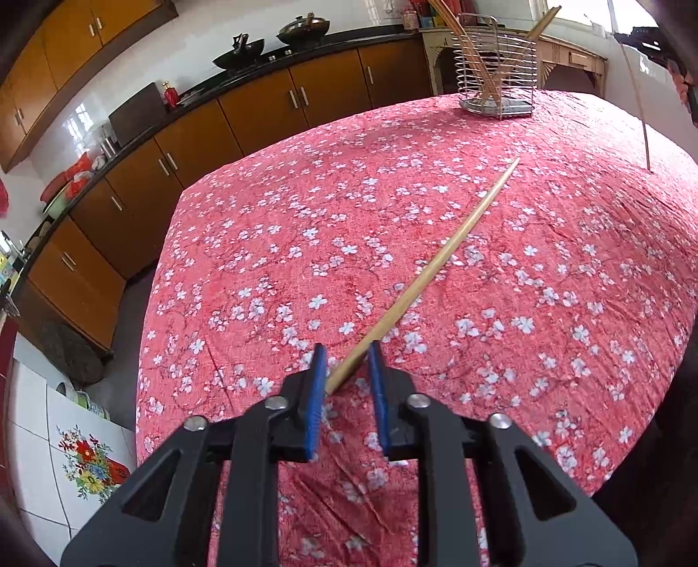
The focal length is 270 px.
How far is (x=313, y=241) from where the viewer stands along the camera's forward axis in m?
0.196

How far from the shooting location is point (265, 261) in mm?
195

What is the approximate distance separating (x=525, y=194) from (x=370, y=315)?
0.547ft

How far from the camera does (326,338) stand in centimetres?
14.3

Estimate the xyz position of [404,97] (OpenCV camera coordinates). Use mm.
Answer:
(329, -1088, 1283)

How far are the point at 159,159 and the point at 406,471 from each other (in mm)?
1540

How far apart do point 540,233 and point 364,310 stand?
136 mm

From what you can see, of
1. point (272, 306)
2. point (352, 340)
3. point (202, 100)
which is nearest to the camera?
point (352, 340)

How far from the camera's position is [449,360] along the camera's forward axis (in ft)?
0.393

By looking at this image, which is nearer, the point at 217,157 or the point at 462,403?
the point at 462,403

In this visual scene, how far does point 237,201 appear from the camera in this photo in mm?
272

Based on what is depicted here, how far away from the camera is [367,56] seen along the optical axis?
1.039 metres

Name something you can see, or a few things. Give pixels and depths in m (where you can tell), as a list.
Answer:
- wooden chopstick (441, 257): 0.155 m
- wire utensil holder (497, 78)
- red floral tablecloth (261, 261): 0.197 m

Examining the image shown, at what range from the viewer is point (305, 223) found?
21.3 centimetres

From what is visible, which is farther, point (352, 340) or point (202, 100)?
point (202, 100)

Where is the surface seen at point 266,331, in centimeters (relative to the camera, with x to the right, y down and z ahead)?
(-4.9, 2.9, 15.4)

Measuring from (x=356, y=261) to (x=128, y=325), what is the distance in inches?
63.09

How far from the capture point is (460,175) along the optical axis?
21.2 cm
